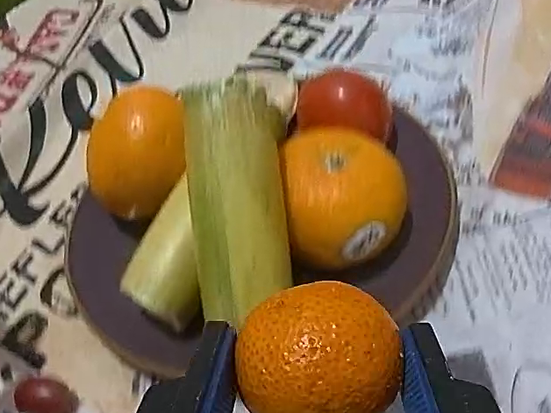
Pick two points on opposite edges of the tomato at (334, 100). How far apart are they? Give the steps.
True size: about 4.7 cm
Edges: (297, 95), (391, 109)
Apparent size = sqrt((391 - 297)^2 + (109 - 95)^2) = 95 px
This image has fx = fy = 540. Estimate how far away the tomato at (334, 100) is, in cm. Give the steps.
Depth = focal length * true size / apparent size = 540 * 4.7 / 95 = 26.7 cm
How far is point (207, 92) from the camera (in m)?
0.199
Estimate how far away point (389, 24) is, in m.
0.380
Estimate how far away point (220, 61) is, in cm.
38.9
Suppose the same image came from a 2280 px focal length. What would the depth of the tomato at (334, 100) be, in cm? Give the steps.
Depth = focal length * true size / apparent size = 2280 * 4.7 / 95 = 112.8 cm
